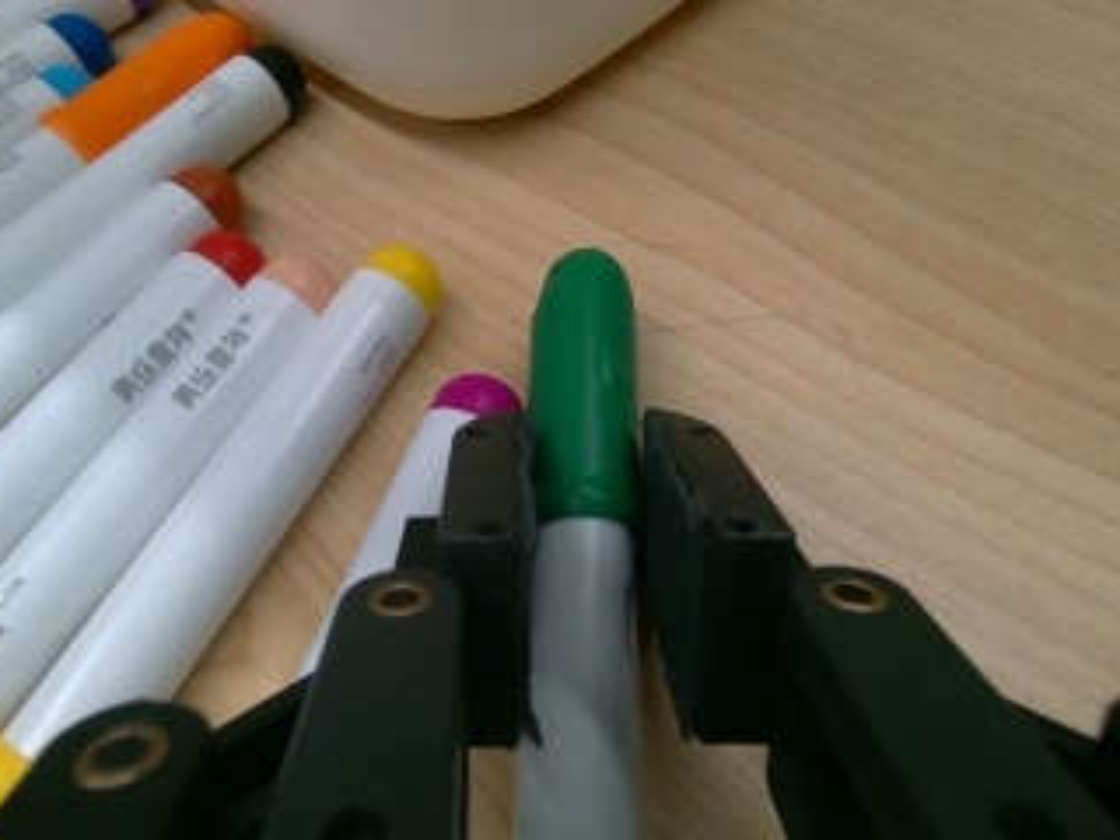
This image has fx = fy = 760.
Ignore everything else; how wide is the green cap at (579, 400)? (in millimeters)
13 mm

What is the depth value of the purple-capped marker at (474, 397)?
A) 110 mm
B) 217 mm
A

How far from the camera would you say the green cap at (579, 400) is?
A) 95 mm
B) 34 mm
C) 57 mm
A

